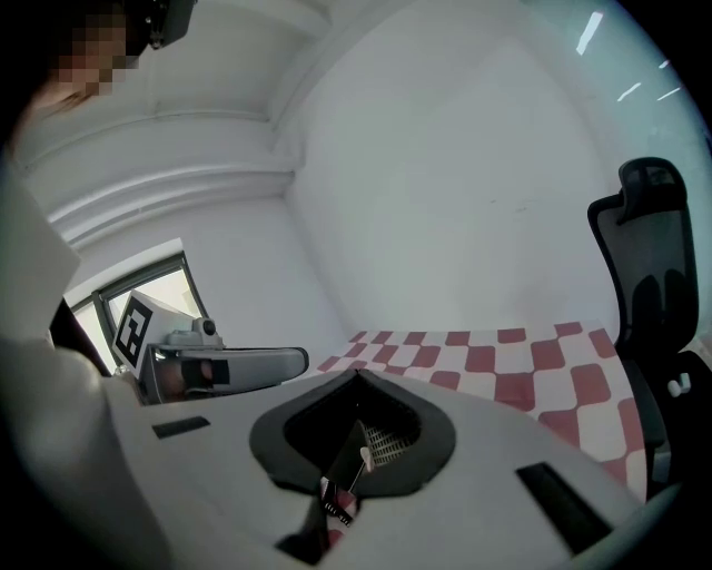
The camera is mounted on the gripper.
distance camera to the spot at (409, 291)	1.116 m
the spot at (270, 269) depth (from camera)	1.371 m
the spot at (439, 353) depth value	0.396 m
estimated depth of the spot at (494, 282)	0.765 m
the spot at (472, 333) rearward offset from the spot at (427, 394)	0.334 m
